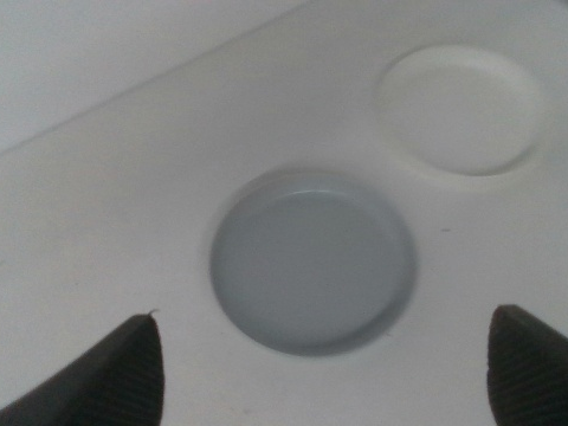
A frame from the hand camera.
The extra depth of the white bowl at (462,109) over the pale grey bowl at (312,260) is 0.098 m.
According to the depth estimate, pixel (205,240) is 0.518 m from the camera.
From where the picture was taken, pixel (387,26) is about 0.678 m away.
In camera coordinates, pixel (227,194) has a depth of 0.546 m.
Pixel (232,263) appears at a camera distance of 0.500 m.
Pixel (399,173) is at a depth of 0.555 m.
